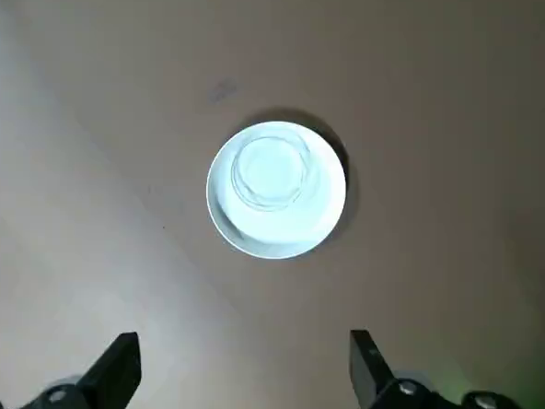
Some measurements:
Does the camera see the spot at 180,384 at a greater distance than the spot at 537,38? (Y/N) Y
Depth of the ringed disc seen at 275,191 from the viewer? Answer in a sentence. The camera is separated from the ringed disc seen at 275,191 by 485 mm.
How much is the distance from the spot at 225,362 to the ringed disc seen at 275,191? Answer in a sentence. The 3D distance between the spot at 225,362 and the ringed disc seen at 275,191 comes to 278 mm.
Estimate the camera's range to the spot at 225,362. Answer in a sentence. The z-distance from the camera to the spot at 225,362 is 542 mm.
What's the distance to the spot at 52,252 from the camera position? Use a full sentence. The distance from the camera to the spot at 52,252 comes out to 484 mm.
